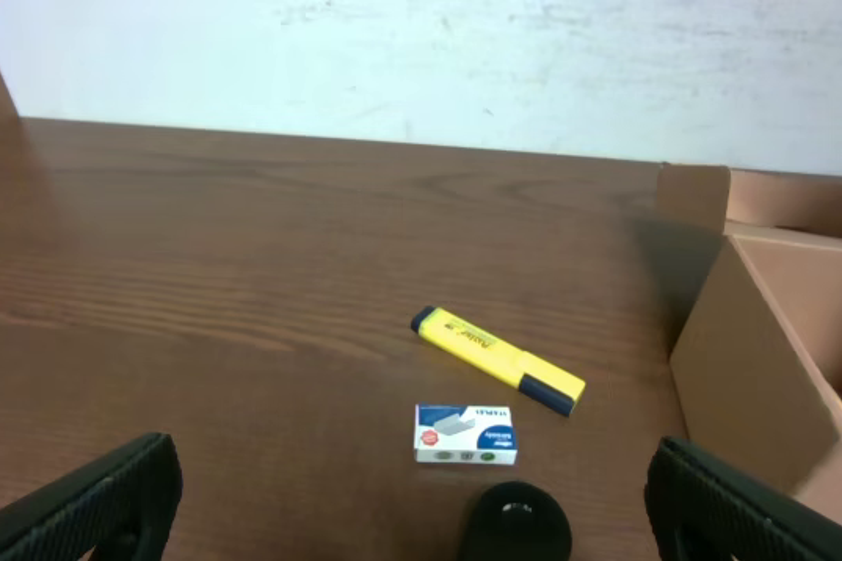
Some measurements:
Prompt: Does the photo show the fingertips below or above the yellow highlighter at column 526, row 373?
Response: below

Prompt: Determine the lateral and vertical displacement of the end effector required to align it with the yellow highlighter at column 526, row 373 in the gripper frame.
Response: right 7.0 centimetres, down 11.1 centimetres

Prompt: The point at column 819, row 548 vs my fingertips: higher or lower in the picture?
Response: lower

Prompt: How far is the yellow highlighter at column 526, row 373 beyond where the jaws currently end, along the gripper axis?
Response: roughly 18.0 centimetres

